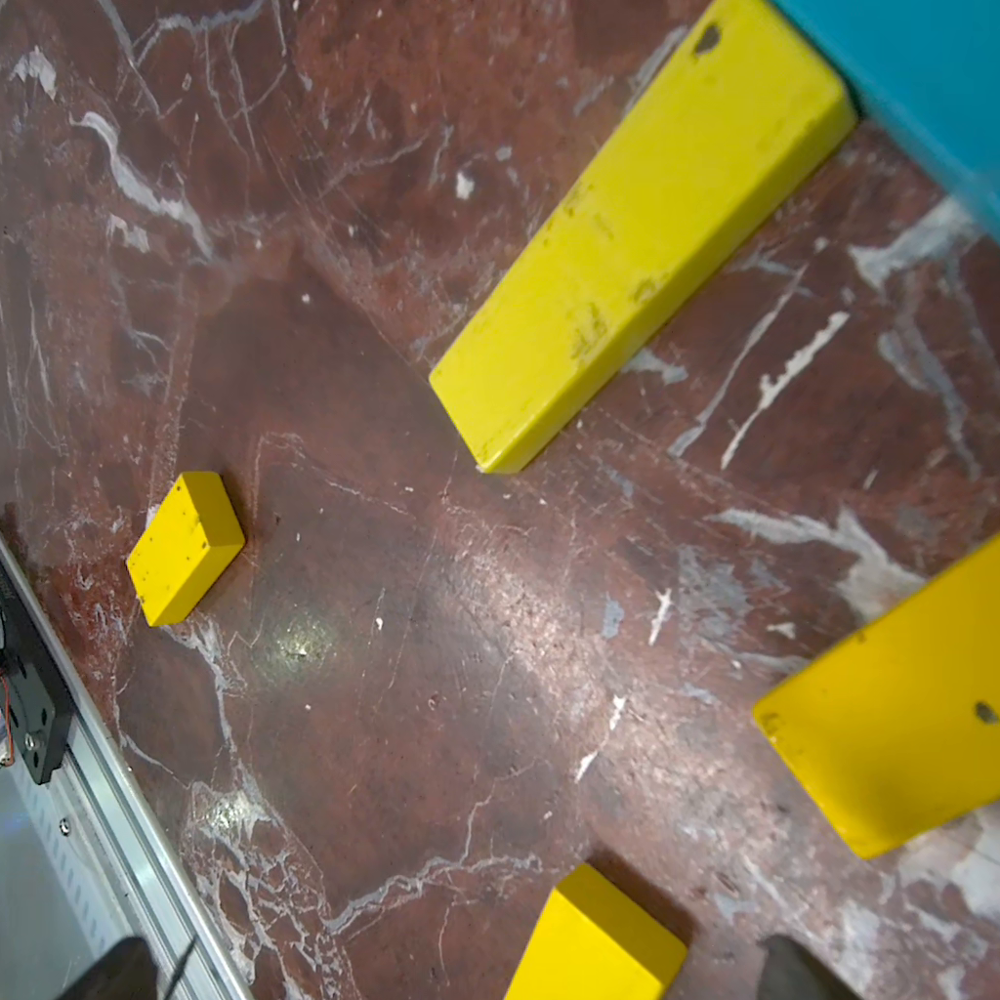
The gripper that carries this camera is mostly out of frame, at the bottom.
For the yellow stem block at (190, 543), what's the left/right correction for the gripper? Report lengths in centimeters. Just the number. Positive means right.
-9.6
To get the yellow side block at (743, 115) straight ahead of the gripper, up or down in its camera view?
up
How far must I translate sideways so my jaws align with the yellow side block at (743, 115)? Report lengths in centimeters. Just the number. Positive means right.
4.9
